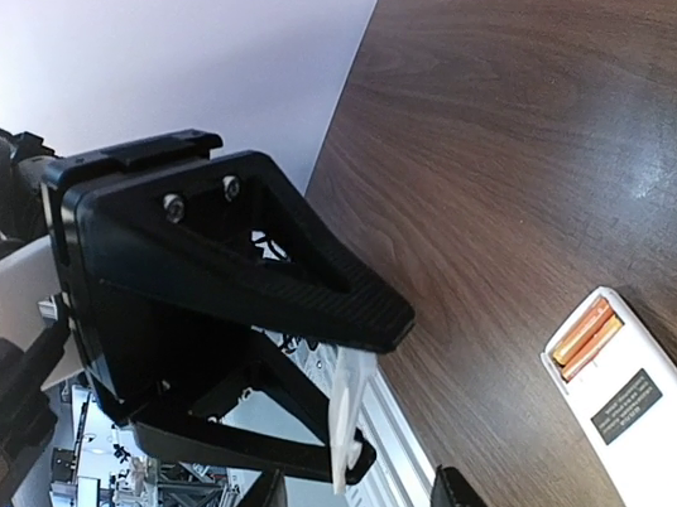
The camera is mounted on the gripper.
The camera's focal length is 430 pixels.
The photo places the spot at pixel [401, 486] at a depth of 31.4 centimeters.
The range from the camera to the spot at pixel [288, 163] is 68.4 centimeters.
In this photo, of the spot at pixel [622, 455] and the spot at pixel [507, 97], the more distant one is the spot at pixel [507, 97].
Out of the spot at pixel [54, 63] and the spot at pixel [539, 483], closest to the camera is the spot at pixel [539, 483].
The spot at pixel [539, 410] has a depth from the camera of 21.6 centimeters.
